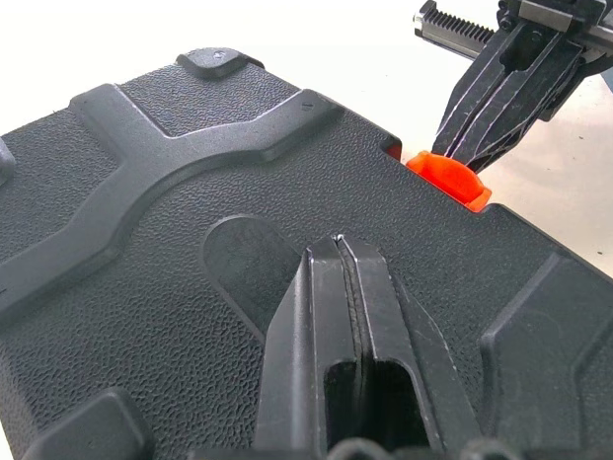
From the camera's point of view, is pixel (518,236) more than 80 mm away?
A) No
B) Yes
B) Yes
From the camera's point of view, is pixel (455,155) more than 300 mm away?
A) Yes
B) No
B) No
From the camera's point of view, is pixel (120,108) more than 120 mm away?
A) Yes
B) No
A) Yes
From the camera's point of view, is pixel (481,372) more than 50 mm away?
A) No
B) Yes
B) Yes
From the camera's point of view, is pixel (188,90) more than 80 mm away?
A) Yes
B) No
A) Yes
From the camera's point of view, is pixel (373,334) more than 50 mm away?
A) Yes
B) No
A) Yes
depth from camera for pixel (197,365)
A) 205 mm
B) 421 mm
C) 99 mm
C) 99 mm
How far apart, point to point, are pixel (188,90) and pixel (120,108)?
A) 46 mm
B) 28 mm
B) 28 mm
